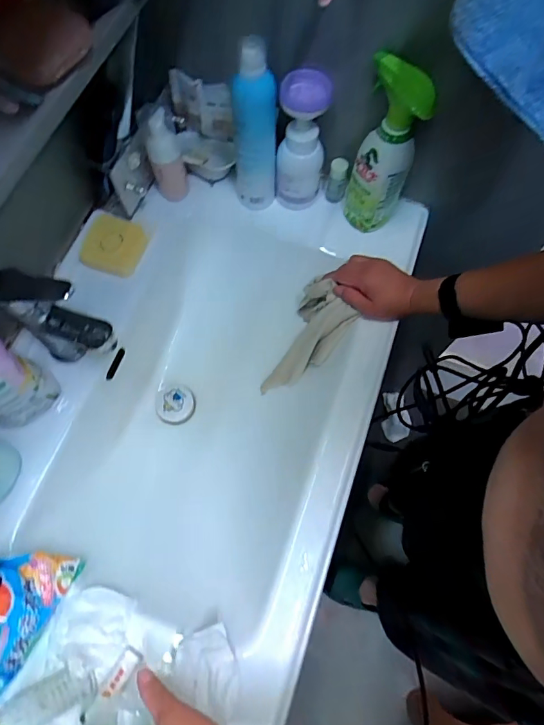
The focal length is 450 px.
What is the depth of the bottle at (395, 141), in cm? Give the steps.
Opposite edges: (404, 59), (367, 232)
Physical span ≈ 23.9 cm
Apparent span = √((404 − 367)² + (232 − 59)²) = 177 px
Distance from the camera = focal length × physical span / apparent span = 450 × 23.9 / 177 = 60.8 cm
